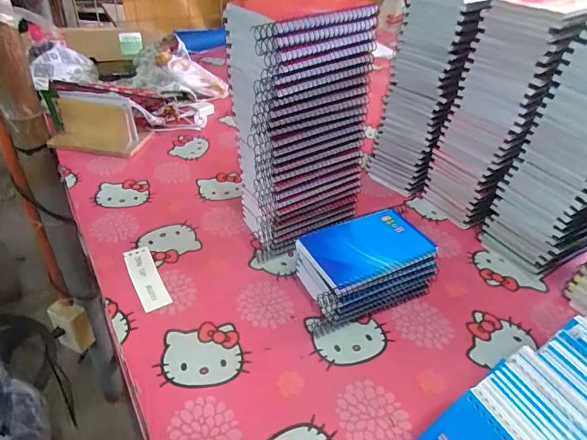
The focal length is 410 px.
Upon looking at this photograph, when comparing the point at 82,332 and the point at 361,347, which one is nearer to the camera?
the point at 361,347

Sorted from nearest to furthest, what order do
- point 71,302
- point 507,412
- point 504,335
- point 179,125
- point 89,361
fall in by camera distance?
point 507,412
point 504,335
point 179,125
point 71,302
point 89,361

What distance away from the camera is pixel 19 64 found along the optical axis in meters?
0.598

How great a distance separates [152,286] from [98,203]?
0.665 feet

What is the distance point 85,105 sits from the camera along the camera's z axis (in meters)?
0.693

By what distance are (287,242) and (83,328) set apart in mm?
665

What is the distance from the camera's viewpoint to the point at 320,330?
1.432 ft

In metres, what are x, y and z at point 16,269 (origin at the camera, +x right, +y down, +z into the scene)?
(-0.955, 0.172, 1.344)

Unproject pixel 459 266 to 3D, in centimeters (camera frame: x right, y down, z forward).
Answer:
(21.6, 6.1, 54.5)

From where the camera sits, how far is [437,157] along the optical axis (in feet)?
2.020

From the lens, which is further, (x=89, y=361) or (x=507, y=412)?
(x=89, y=361)

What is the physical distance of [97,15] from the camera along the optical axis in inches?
52.76

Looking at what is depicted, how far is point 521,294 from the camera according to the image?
51.0cm

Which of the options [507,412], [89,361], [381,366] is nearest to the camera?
[507,412]

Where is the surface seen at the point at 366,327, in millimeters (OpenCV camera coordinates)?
(79, 119, 451)

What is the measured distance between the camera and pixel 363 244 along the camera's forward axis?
456 mm

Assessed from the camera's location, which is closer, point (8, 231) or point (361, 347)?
point (361, 347)

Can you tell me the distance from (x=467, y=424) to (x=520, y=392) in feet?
0.163

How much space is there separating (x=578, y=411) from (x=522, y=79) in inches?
13.61

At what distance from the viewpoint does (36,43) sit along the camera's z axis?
807mm

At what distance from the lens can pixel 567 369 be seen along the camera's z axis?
1.146 ft

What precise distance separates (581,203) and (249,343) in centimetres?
39.3

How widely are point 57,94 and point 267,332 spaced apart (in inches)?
22.04
